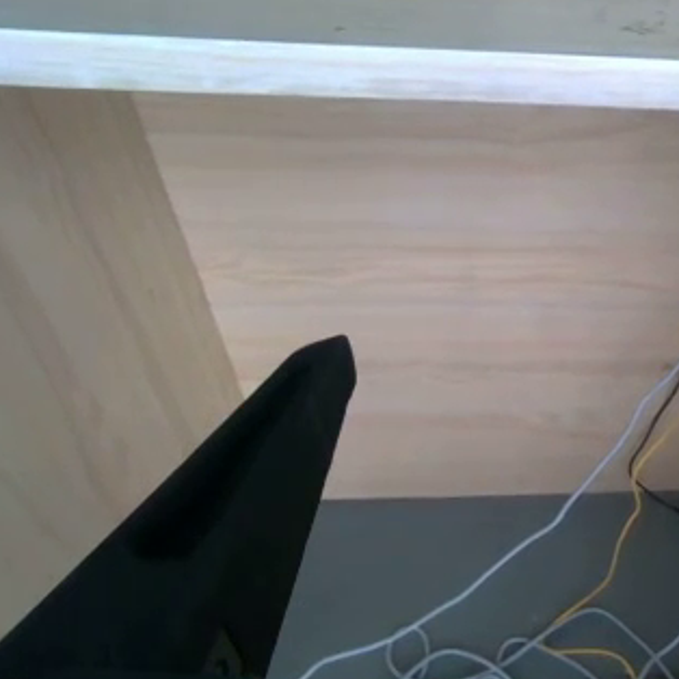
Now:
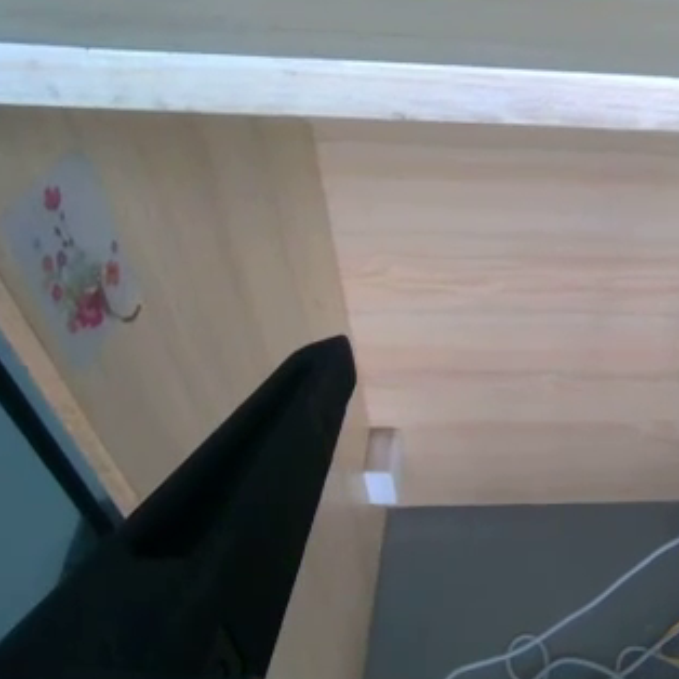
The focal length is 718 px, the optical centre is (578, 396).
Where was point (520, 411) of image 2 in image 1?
[401, 402]
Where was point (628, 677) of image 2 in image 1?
[506, 668]
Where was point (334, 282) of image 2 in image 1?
[181, 271]
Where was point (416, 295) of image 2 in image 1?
[273, 285]
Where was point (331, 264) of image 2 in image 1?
[176, 254]
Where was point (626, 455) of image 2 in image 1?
[517, 446]
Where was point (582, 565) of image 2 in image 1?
[471, 555]
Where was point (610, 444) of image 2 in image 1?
[499, 435]
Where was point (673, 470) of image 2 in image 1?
[569, 462]
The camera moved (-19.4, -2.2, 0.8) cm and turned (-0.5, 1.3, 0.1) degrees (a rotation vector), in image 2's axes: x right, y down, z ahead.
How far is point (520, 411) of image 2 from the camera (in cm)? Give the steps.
Match in image 1: (401, 402)
Lens distortion: small
Corrected for the turn = (401, 402) rotated by (0.5, -1.3, -0.1) degrees = (384, 396)
Disparity in x = 384 - 520 = -136 px
Pixels from centre = 384 - 578 = -194 px
Depth = (focal length * move right - pixels from centre * move ahead) / disparity = (718 * (-19.4) - (-194) * 0.8) / (-136) = (-13929.2 - (-155.2)) / (-136) = -13774 / (-136) = 101.3 cm
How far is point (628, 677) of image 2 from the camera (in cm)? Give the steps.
Match in image 1: (506, 668)
Lens distortion: small
Corrected for the turn = (506, 668) rotated by (0.5, -1.3, -0.1) degrees = (490, 662)
Disparity in x = 490 - 628 = -138 px
Pixels from centre = 490 - 578 = -88 px
Depth = (focal length * move right - pixels from centre * move ahead) / disparity = (718 * (-19.4) - (-88) * 0.8) / (-138) = (-13929.2 - (-70.4)) / (-138) = -13858.8 / (-138) = 100.4 cm
